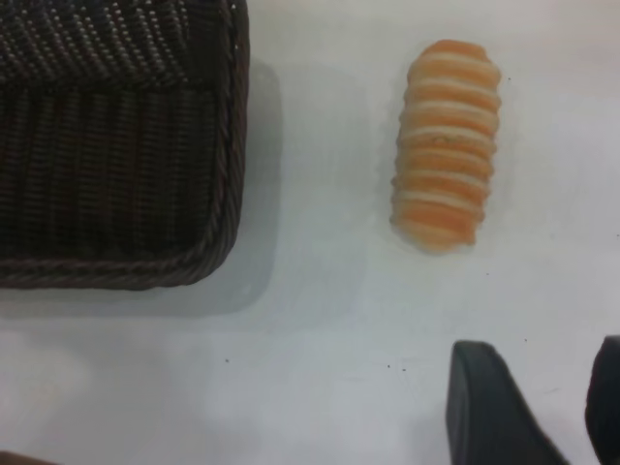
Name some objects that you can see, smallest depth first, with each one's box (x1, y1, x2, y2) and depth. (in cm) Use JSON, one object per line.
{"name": "striped bread roll", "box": [392, 41, 501, 252], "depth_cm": 37.5}
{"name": "dark brown wicker basket", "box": [0, 0, 249, 290], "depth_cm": 43.7}

